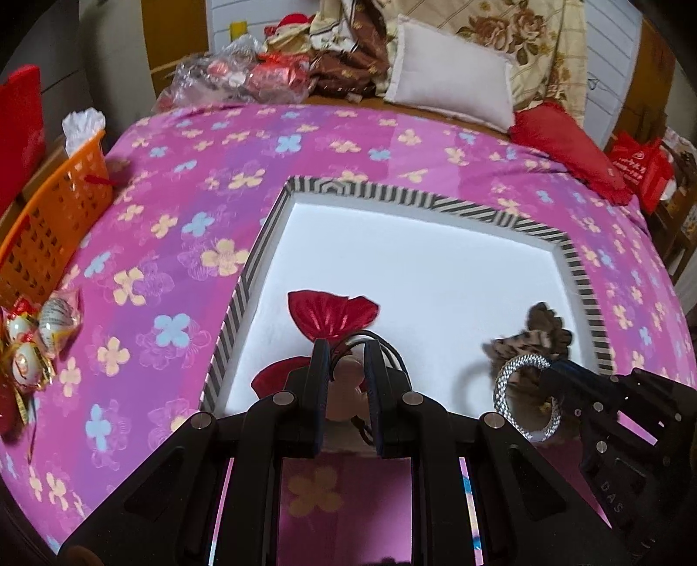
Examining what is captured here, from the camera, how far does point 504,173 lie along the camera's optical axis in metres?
0.35

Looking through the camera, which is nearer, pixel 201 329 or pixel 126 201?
pixel 201 329

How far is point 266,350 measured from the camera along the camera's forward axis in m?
0.19

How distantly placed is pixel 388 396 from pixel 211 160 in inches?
16.04

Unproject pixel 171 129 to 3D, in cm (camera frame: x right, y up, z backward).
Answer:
(-35.9, 32.3, -40.3)

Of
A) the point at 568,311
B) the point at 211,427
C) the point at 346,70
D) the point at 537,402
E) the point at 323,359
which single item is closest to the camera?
the point at 211,427

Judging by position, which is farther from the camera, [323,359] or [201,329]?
[201,329]

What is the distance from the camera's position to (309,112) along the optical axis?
0.46 meters

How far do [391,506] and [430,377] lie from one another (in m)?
0.10

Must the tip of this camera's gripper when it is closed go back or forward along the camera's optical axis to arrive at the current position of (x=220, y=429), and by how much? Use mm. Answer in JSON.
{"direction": "back", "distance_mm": 64}

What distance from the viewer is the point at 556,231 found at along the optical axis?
0.24 metres

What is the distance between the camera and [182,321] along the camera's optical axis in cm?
19.7

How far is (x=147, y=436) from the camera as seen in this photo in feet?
0.46

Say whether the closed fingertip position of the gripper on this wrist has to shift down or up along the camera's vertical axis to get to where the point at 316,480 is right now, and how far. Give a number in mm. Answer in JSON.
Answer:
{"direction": "down", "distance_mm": 92}

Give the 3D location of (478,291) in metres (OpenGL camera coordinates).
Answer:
(0.123, -0.006, -0.226)

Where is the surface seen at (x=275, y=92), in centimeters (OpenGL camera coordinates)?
(-17.7, 48.9, -53.8)

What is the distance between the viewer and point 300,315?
0.625ft

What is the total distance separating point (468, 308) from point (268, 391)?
0.566ft

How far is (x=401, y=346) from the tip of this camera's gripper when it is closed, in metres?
0.08

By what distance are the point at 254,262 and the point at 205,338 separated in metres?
0.07

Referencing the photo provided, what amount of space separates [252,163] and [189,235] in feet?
0.48

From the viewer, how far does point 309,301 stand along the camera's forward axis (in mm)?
195

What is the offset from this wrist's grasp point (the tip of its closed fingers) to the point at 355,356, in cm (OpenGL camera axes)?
(0.6, 0.0, 0.2)

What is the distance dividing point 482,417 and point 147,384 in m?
0.23

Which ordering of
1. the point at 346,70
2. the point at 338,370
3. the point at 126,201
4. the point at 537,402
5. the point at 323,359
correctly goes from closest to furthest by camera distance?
the point at 323,359, the point at 338,370, the point at 537,402, the point at 126,201, the point at 346,70

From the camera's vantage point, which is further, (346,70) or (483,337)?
(346,70)

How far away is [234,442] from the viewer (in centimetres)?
6.4
